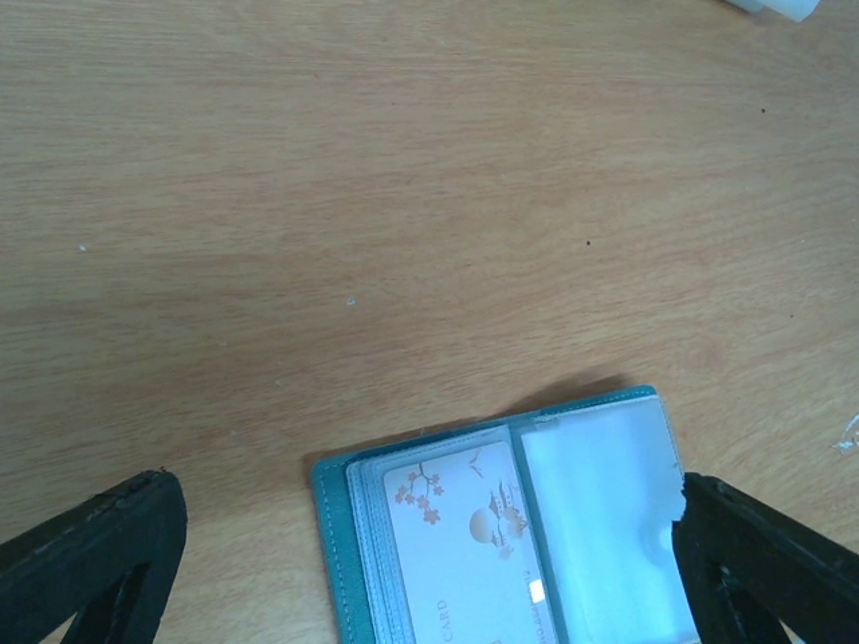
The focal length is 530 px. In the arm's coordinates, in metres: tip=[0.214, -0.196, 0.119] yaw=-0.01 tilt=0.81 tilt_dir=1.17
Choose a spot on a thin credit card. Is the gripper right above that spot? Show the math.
Thin credit card: at (466, 553)
Where the gripper would land: (324, 485)
Offset right in the image ~ 0.053 m
Offset up in the image ~ -0.024 m
Image right, in the arm's axes = (cos(yaw), sin(yaw)) = (cos(-0.01), sin(-0.01)) = (1.000, -0.010)
Image up, in the arm's axes = (-sin(yaw), cos(yaw)) = (0.010, 1.000)
Move = offset right * image right + offset up * image up = 0.053 * (1.000, -0.010) + (-0.024) * (0.010, 1.000) = (0.053, -0.025) m
Target = tip + move = (0.214, -0.196) + (0.053, -0.025) = (0.267, -0.221) m
Length of the move = sqrt(0.053**2 + (-0.025)**2) = 0.059 m
Lined up (within 0.02 m)? 0.059 >= 0.02, so no
